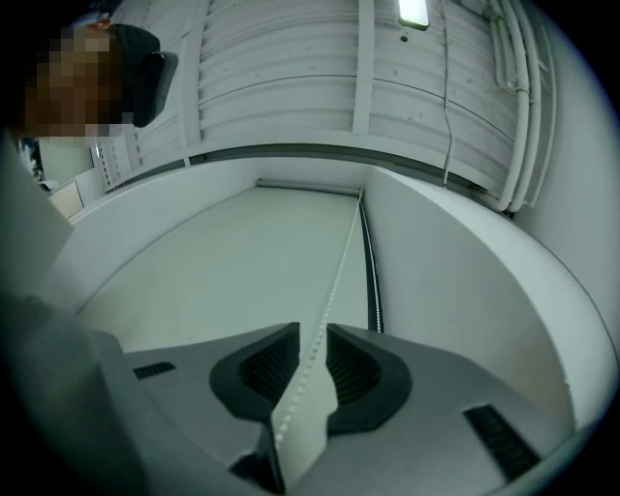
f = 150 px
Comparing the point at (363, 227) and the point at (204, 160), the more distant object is the point at (204, 160).
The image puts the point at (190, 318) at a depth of nine inches.
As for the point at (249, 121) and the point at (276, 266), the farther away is the point at (249, 121).
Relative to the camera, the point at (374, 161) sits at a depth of thirty-nine inches.
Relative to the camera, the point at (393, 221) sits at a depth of twelve inches.
